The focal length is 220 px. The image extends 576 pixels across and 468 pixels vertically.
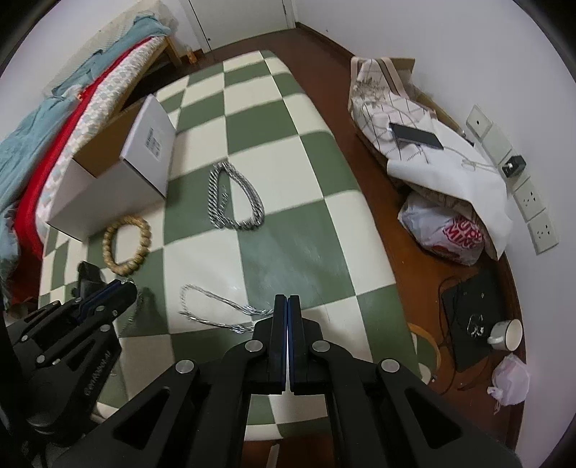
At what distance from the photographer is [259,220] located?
6.91 inches

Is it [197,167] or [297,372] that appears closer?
[297,372]

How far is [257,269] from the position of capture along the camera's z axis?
0.16 metres

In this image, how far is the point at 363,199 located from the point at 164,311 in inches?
7.60

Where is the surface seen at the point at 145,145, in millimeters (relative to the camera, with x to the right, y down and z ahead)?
(-138, -97, 169)

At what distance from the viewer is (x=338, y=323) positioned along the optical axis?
142mm

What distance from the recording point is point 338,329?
14.0cm

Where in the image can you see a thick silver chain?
(234, 202)

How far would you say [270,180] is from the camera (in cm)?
19.0

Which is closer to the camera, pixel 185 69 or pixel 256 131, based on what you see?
pixel 256 131

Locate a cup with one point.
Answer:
(506, 335)

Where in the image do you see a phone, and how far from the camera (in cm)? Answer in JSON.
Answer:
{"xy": [416, 135], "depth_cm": 46.6}

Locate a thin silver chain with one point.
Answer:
[212,306]

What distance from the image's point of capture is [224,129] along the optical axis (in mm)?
228

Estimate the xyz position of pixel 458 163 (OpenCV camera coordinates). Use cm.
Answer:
(42.3, -20.1, 39.6)

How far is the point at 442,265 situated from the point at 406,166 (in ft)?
1.05

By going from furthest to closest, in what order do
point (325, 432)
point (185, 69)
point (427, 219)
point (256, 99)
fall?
1. point (185, 69)
2. point (427, 219)
3. point (256, 99)
4. point (325, 432)

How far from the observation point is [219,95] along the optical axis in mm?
264

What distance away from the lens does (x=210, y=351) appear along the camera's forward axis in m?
0.15

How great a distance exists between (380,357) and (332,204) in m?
0.12

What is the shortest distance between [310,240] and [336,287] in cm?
4.0
